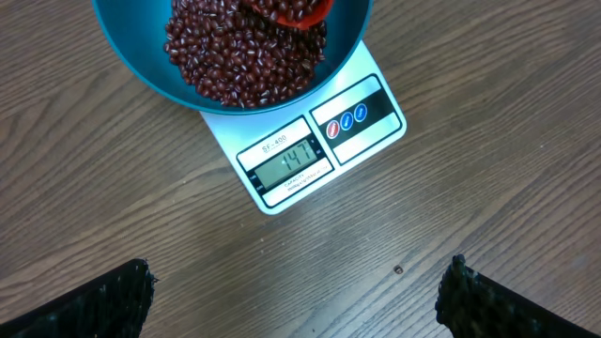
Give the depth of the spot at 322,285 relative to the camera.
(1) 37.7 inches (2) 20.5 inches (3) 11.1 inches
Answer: (3)
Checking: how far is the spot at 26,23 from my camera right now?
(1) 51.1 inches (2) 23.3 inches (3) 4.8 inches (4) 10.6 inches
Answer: (4)
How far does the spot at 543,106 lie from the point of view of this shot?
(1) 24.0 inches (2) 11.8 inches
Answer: (2)
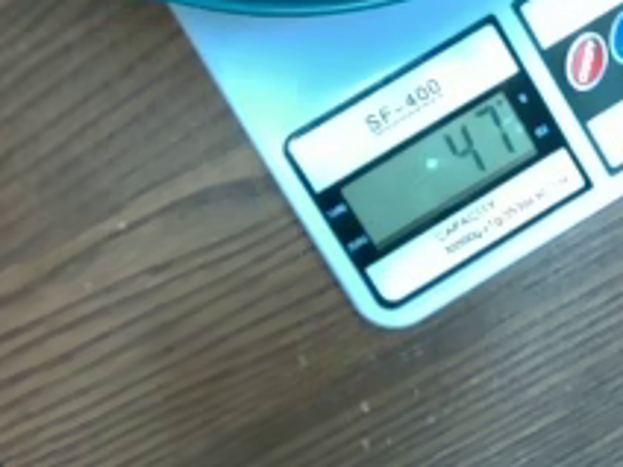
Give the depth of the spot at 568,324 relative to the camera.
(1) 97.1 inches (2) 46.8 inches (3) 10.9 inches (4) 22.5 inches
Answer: (3)
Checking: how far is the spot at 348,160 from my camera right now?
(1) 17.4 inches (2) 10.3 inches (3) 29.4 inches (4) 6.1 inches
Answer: (2)
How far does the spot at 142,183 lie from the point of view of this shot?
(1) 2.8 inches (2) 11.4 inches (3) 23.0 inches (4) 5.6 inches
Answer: (2)
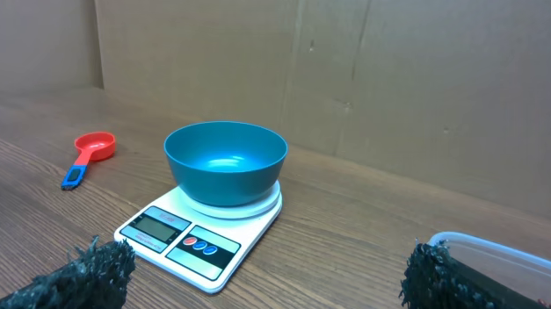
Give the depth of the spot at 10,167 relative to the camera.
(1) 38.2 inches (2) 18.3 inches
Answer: (2)
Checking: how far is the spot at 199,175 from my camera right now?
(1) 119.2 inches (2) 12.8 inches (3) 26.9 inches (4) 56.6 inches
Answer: (2)
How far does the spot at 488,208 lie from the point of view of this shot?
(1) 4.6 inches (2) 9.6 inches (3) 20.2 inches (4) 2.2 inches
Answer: (3)
